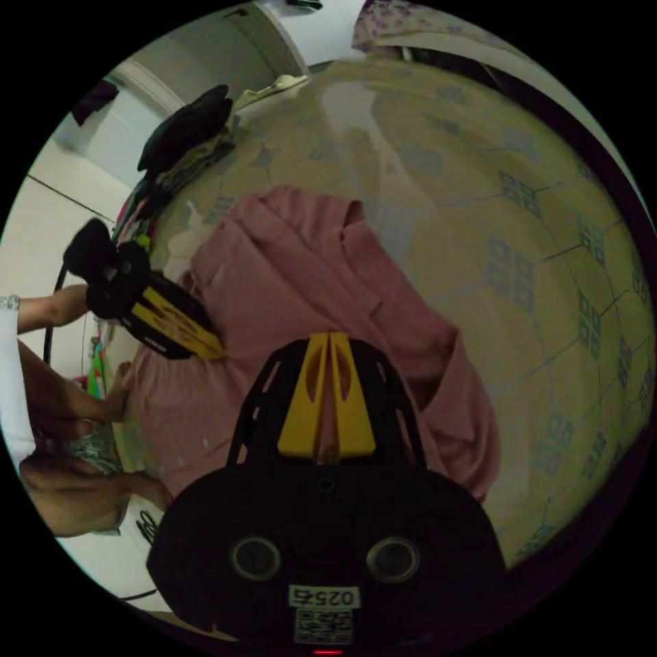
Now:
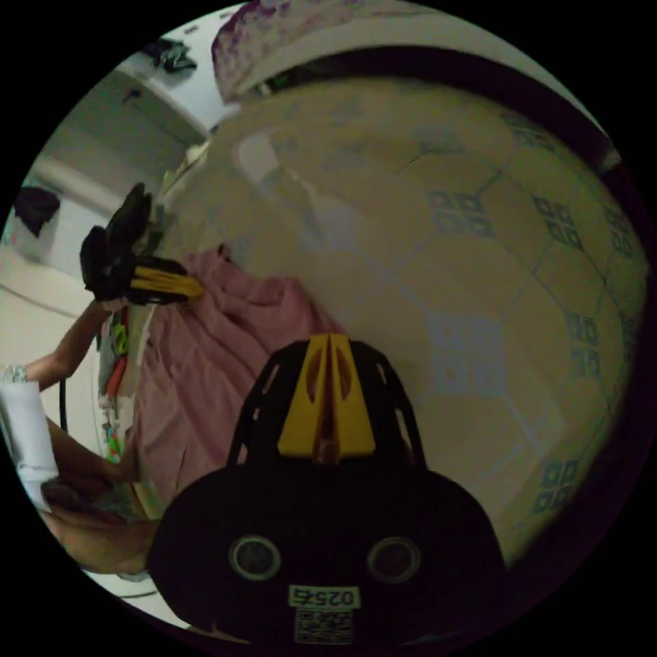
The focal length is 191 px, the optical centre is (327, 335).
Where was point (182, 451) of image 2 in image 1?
[214, 443]
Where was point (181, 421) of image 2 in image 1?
[225, 411]
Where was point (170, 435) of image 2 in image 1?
[195, 415]
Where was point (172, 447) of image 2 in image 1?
[195, 428]
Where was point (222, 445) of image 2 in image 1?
hidden
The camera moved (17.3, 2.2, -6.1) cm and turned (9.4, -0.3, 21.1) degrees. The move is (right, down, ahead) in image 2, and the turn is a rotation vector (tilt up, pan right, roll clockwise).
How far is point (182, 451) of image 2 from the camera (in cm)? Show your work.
In image 1: (214, 443)
Lens distortion: too large to triangulate
Depth ~ 24.6 cm
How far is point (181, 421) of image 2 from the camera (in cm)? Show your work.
In image 1: (225, 411)
Lens distortion: too large to triangulate
Depth ~ 25.3 cm
